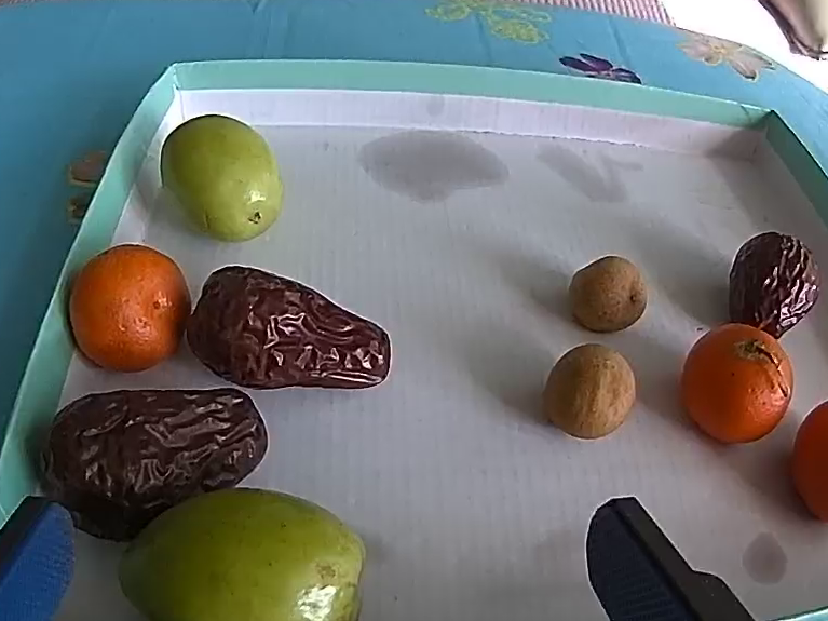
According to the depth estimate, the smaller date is 19 centimetres from the camera.
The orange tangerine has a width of 3 centimetres.
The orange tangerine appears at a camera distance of 18 centimetres.
